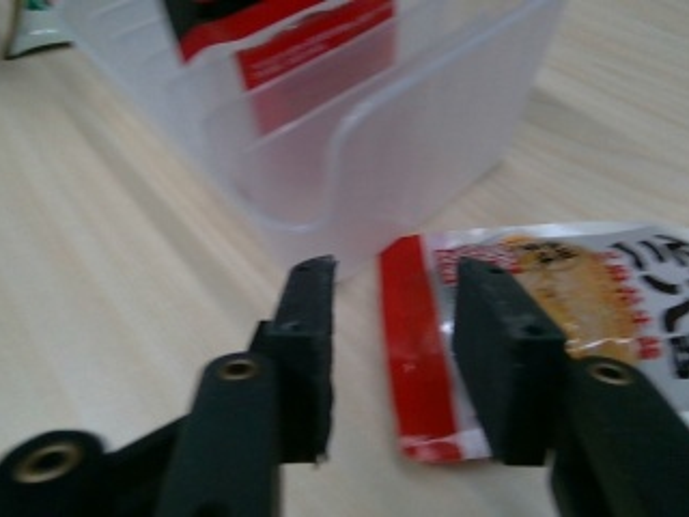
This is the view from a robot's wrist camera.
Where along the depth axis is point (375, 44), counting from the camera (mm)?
200 mm

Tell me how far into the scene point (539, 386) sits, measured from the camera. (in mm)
71 mm

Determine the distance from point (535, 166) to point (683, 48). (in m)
0.143 m

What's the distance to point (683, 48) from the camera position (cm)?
27.6 cm

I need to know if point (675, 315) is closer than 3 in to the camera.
No

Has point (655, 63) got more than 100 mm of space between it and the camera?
Yes

